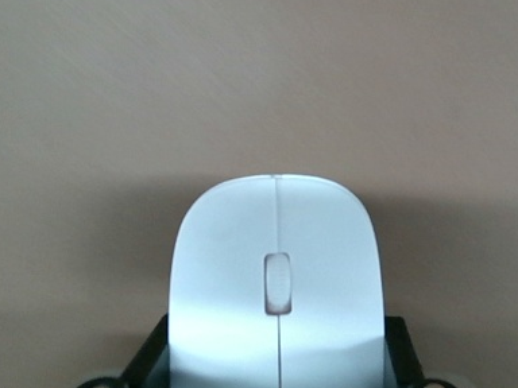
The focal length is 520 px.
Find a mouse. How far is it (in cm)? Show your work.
Location: (275, 337)
Endpoints: (169, 317), (383, 317)
Apparent size = 383 − 169 = 214 px
Real size ≈ 5.4 cm
Depth = focal length × real size / apparent size = 520 × 5.4 / 214 = 13.1 cm
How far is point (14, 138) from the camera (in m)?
0.167
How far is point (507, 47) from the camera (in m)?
0.185
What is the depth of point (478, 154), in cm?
18.5
